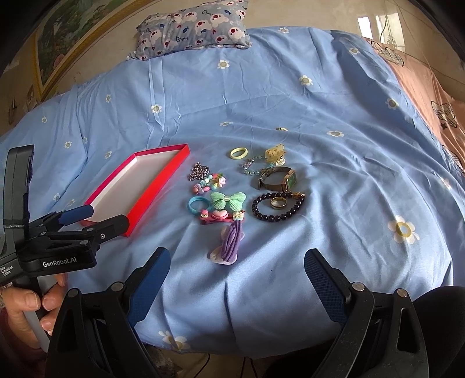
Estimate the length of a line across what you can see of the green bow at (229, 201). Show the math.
Real size ≈ 4.2 cm
Edges: (211, 201), (243, 202)
Apparent size = √((243 − 211)² + (202 − 201)²) = 32 px
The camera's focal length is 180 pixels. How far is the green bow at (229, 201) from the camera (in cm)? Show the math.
Distance = focal length × real size ÷ apparent size = 180 × 4.2 ÷ 32 = 23.6 cm
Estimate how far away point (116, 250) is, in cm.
22.5
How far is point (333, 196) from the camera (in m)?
0.219
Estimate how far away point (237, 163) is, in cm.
35.3
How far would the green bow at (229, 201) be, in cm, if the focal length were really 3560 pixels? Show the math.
Distance = focal length × real size ÷ apparent size = 3560 × 4.2 ÷ 32 = 467.2 cm
